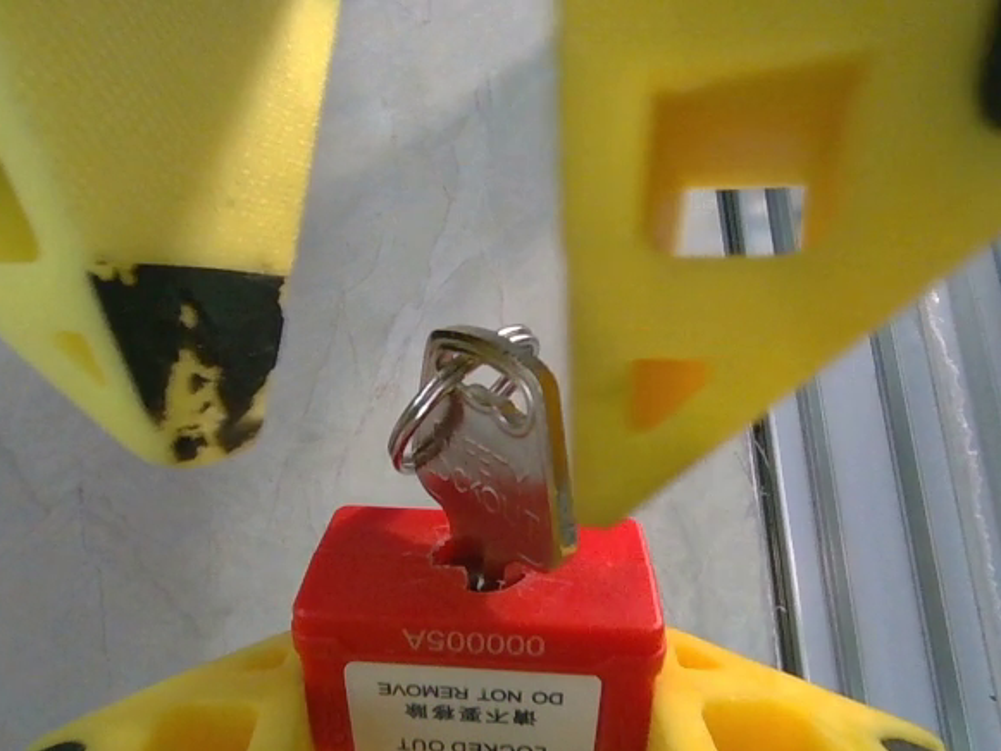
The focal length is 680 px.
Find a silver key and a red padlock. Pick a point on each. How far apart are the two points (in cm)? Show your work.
Silver key: pixel (486, 446), depth ≈ 6.9 cm
Red padlock: pixel (467, 707), depth ≈ 7.0 cm
Gap across the image ≈ 2.7 cm
Depth gap = 7.0 - 6.9 = 0.1 cm
Total distance = sqrt(gap across the image^2 + depth gap^2) = sqrt(2.7^2 + 0.1^2) = 2.7 cm
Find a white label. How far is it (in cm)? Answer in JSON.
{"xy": [455, 744], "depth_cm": 7.3}
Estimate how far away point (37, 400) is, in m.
0.305
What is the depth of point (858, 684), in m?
0.228
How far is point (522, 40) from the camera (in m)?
0.312
